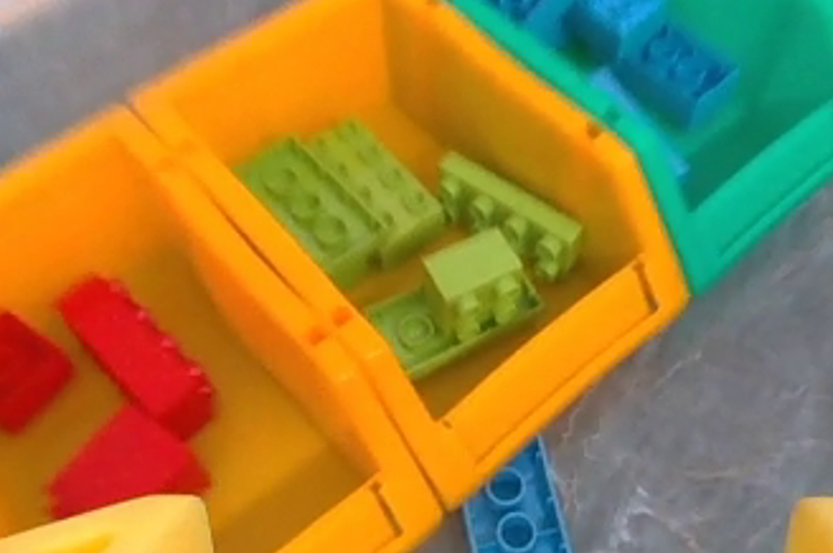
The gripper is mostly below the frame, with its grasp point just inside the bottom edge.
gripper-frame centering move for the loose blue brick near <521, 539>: Right: 0.9 cm, down: 18.3 cm.
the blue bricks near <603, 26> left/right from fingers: Right: 4.6 cm.
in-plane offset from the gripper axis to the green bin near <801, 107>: Right: 13.3 cm, down: 9.1 cm.
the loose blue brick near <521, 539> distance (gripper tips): 25.6 cm.
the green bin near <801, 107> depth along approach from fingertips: 33.8 cm.
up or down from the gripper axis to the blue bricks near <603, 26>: Down.
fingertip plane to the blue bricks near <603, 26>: 35.8 cm.
